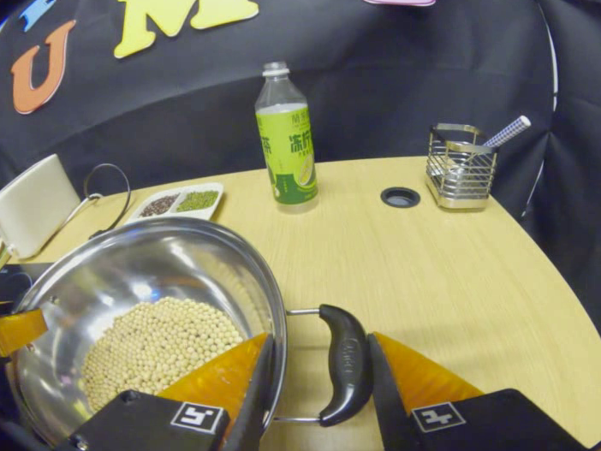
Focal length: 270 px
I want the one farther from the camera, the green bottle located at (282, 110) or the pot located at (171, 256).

the green bottle

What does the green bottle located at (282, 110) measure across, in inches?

2.3in

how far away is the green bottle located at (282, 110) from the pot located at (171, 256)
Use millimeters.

208mm

